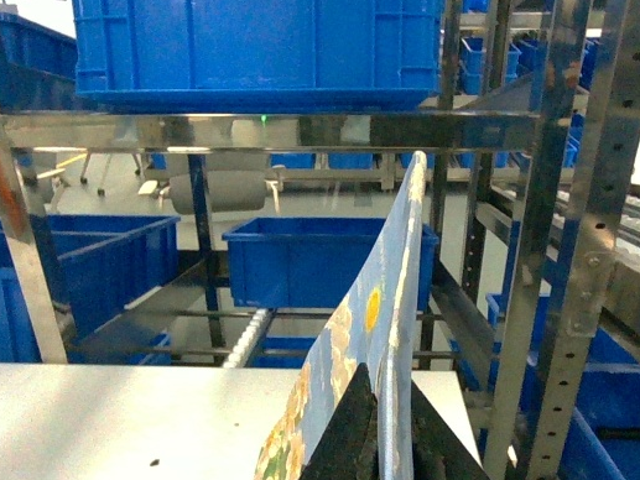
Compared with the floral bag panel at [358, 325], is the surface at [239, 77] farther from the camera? yes
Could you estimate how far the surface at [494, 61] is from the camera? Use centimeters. about 110.6 cm
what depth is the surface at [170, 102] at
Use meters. about 0.587 m
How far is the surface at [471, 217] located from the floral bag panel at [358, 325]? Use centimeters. about 113.8 cm
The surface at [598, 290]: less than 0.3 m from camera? no
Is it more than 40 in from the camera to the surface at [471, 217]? yes
